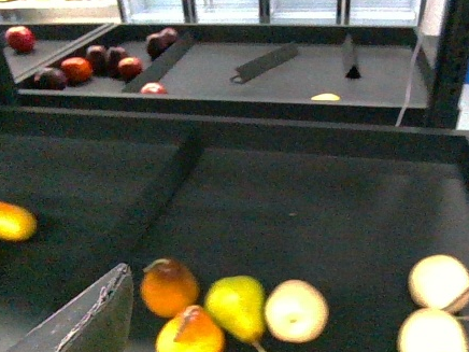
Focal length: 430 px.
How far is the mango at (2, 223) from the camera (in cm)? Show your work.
Physical size: about 6.6 cm
Endpoints: (0, 239), (7, 202)
Apparent size = sqrt((7 - 0)^2 + (239 - 202)^2) = 38 px
Distance = focal length * physical size / apparent size = 430 * 6.6 / 38 = 74.7 cm
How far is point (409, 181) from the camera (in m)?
0.859
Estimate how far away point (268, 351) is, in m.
0.539
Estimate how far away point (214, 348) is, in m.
0.503
